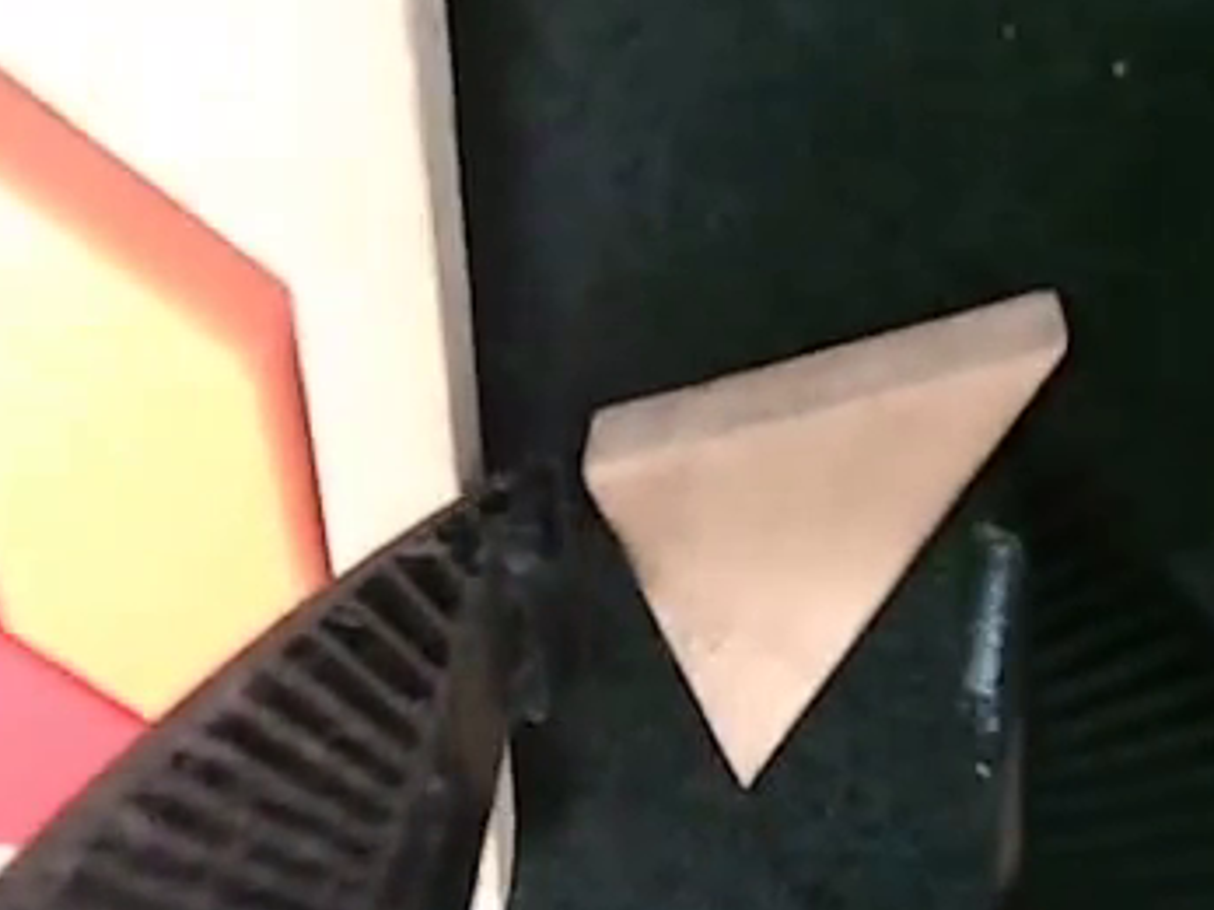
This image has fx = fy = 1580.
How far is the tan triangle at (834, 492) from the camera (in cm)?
11.7
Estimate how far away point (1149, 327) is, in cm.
11.6
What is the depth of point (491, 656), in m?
0.113
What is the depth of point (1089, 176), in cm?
11.0
